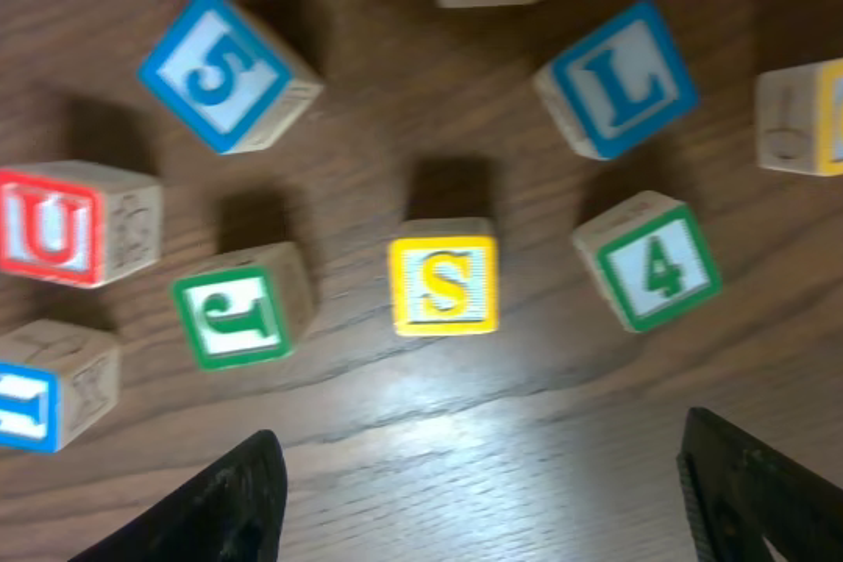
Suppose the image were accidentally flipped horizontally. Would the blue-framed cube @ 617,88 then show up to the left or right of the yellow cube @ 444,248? Left
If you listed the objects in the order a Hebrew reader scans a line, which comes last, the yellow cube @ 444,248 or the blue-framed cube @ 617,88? The yellow cube
